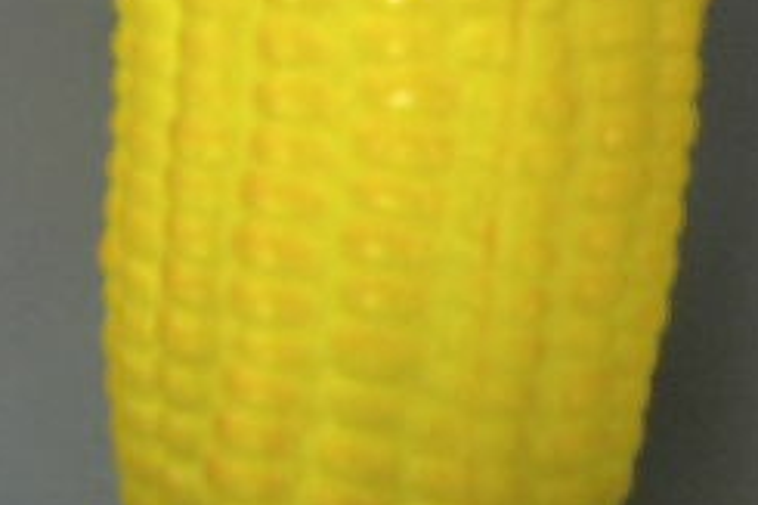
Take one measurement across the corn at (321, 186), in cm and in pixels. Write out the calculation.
Physical size ~ 5.2 cm
Endpoints: (109, 172), (683, 211)
Size in pixels = sqrt((683 - 109)**2 + (211 - 172)**2) = 575 px
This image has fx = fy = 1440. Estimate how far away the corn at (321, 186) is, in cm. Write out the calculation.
Distance from the camera = focal length * physical size / size in pixels = 1440 * 5.2 / 575 = 13.0 cm
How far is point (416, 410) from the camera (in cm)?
12.2
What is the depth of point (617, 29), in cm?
12.0
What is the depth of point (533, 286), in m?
0.121
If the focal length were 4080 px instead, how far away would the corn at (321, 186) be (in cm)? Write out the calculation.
Distance from the camera = focal length * physical size / size in pixels = 4080 * 5.2 / 575 = 36.9 cm
